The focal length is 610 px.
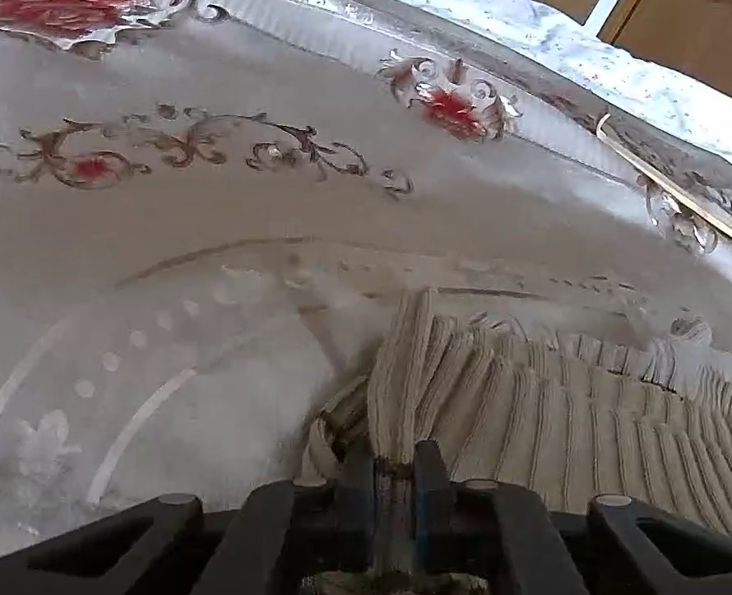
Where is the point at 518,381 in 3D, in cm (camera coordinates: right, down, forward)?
(4.7, 2.6, 18.3)

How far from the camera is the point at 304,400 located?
17.3 cm

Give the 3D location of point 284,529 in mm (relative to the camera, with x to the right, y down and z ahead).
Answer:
(-12, 33, 84)

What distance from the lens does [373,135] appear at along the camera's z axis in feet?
1.104

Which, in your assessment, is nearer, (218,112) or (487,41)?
(218,112)

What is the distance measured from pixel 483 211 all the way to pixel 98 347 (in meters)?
0.230

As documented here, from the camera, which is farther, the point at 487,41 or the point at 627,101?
the point at 627,101

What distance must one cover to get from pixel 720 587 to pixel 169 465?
4.86 inches

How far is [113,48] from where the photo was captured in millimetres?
296

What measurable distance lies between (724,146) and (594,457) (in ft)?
2.379

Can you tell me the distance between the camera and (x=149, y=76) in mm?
289

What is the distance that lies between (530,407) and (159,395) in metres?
0.106

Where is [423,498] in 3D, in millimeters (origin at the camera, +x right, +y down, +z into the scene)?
(10, 35, 103)

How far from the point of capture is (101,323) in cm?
15.3

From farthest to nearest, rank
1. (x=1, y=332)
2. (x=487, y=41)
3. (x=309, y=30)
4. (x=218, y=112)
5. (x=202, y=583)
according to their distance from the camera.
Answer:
(x=487, y=41) > (x=309, y=30) > (x=218, y=112) > (x=1, y=332) > (x=202, y=583)

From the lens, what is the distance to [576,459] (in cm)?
17.0

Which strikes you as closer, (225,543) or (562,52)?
(225,543)

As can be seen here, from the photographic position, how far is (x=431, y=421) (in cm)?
16.4

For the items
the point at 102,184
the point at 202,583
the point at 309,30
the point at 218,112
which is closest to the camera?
the point at 202,583

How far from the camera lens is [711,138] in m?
0.714

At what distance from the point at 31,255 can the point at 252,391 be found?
7.8cm

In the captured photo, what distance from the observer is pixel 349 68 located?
15.08 inches

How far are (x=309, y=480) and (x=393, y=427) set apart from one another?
0.026m
